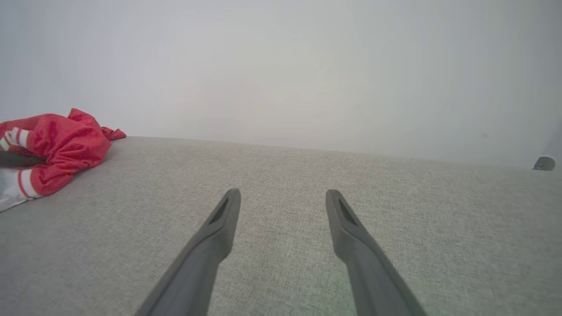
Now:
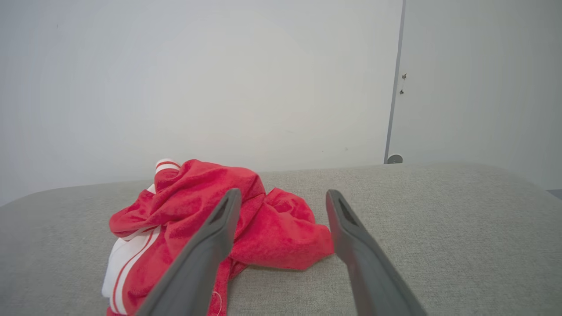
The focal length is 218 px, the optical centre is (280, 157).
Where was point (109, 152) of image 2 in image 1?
[173, 104]
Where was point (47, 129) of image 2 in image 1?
[116, 71]
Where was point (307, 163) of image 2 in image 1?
[411, 150]
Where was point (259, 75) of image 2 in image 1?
[373, 11]
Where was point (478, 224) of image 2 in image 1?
out of view
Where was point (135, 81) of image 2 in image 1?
[207, 17]
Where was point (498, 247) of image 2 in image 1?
out of view
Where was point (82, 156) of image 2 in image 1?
[148, 104]
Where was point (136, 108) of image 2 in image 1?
[205, 53]
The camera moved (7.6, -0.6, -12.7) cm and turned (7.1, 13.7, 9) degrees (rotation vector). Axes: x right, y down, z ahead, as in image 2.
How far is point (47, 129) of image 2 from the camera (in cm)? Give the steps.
Same point in image 1: (116, 71)
Lens distortion: too large to triangulate
Estimated depth ≈ 61.2 cm
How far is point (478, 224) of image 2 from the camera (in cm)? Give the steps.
Same point in image 1: out of view, so can't triangulate
Estimated depth ≈ 24.0 cm
